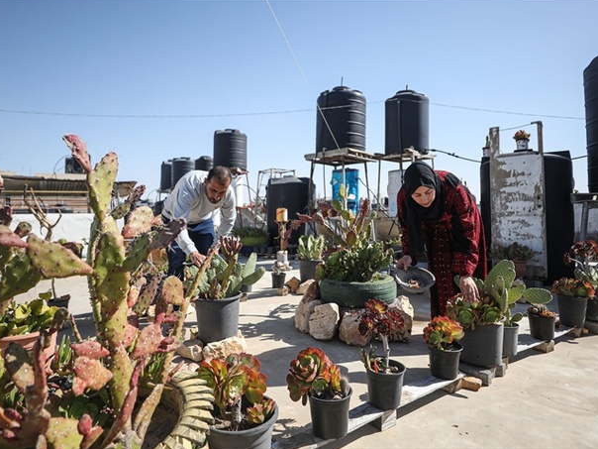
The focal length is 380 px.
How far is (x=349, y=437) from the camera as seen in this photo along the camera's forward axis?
77.0 inches

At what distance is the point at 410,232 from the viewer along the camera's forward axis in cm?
326

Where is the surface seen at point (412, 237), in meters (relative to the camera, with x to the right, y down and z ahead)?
(0.95, 0.11, 3.25)

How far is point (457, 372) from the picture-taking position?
2500mm

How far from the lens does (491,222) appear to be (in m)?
6.21

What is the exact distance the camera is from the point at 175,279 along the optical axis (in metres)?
1.41

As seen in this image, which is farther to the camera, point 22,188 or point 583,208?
point 22,188

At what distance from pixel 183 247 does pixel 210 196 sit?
694 millimetres

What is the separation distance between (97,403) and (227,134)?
12715 millimetres

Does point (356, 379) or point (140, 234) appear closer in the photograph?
point (140, 234)

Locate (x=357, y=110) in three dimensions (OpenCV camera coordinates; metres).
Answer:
(1.40, -2.73, 9.23)

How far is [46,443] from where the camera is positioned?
87 centimetres

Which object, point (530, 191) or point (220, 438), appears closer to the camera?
point (220, 438)

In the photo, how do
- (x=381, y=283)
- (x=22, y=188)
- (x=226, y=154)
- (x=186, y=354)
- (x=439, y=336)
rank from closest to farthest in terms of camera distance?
(x=439, y=336), (x=186, y=354), (x=381, y=283), (x=22, y=188), (x=226, y=154)

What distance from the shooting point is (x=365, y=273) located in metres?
3.62

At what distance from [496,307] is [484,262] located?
2.80 ft

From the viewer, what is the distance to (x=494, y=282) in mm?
2620

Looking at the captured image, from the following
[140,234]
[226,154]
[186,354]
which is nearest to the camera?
[140,234]

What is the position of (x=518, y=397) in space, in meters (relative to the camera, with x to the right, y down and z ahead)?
(1.33, 1.05, 2.38)

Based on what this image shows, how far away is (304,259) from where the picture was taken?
5.92m

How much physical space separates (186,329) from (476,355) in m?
2.18

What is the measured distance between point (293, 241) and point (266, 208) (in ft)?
6.02

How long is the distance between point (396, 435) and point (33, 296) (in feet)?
16.7
